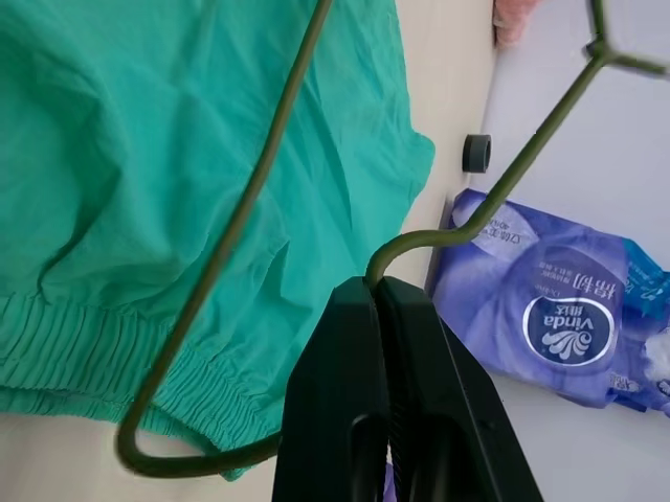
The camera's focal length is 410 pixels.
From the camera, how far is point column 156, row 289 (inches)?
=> Approx. 5.0 in.
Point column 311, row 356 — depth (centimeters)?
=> Approx. 6.9 cm.
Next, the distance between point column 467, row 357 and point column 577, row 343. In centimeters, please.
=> Approx. 55.8 cm.
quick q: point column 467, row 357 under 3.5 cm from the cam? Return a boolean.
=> False
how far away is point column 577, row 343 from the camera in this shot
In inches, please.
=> Approx. 21.0 in.
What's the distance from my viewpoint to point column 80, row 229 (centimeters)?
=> Approx. 10.5 cm.
